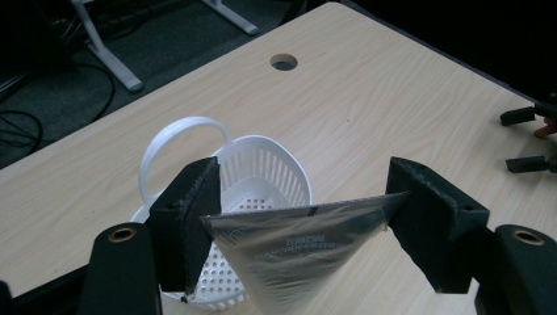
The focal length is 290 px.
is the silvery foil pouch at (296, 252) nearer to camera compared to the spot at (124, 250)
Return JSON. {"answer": false}
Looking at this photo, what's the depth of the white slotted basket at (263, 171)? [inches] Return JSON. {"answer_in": 12.8}
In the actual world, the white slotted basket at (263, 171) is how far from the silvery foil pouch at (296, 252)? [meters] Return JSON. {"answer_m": 0.244}
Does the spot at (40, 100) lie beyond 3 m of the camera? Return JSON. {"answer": false}
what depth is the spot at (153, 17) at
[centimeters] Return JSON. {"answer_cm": 176.3}
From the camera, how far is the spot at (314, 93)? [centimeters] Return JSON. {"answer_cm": 47.5}
